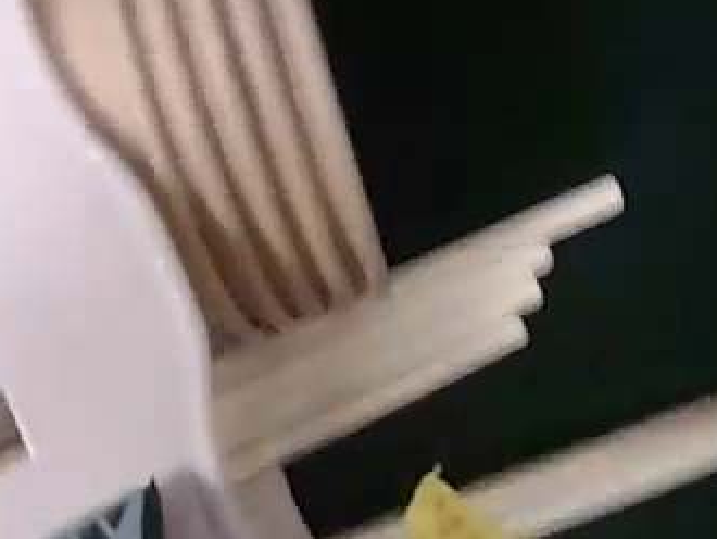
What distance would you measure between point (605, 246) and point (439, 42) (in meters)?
0.05

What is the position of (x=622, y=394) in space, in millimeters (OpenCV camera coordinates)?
(48, 23, 191)

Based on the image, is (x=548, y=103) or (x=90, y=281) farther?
(x=548, y=103)

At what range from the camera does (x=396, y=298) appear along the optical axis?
181 millimetres

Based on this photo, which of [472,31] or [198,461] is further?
[472,31]

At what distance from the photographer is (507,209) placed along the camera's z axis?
194 mm

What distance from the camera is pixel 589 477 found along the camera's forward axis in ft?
0.60

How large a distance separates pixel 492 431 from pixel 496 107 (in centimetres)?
6.1

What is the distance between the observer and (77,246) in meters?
0.15

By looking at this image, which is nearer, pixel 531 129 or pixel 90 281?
pixel 90 281

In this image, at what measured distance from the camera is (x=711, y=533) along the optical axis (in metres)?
0.19

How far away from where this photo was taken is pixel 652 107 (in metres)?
0.20

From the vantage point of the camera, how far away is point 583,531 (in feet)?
0.62

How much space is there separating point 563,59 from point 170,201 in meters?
0.08

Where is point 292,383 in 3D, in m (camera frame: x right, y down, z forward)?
(-0.012, 0.021, 0.180)

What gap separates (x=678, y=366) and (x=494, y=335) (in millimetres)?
36

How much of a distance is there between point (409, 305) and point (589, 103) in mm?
51

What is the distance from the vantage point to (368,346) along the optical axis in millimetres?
180

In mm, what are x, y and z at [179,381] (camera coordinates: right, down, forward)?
(-27, 17, 146)

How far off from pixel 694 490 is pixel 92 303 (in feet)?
0.38

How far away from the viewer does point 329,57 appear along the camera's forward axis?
19.7cm
